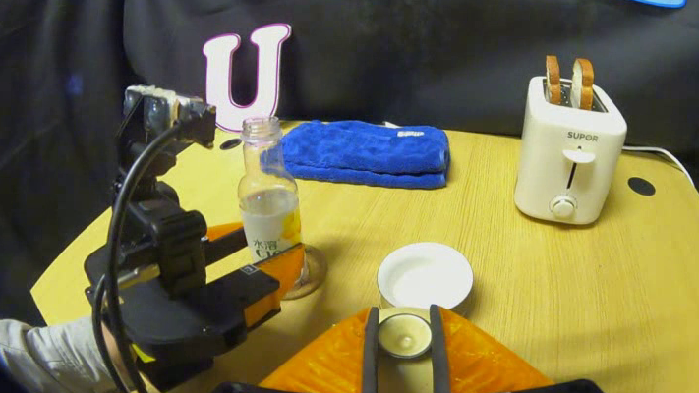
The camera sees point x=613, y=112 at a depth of 278 mm.
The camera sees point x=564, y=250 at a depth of 324 mm.
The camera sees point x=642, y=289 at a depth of 234 mm.
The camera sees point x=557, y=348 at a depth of 225 mm.
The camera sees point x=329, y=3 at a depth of 542 mm.
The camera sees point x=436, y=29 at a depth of 501 mm.
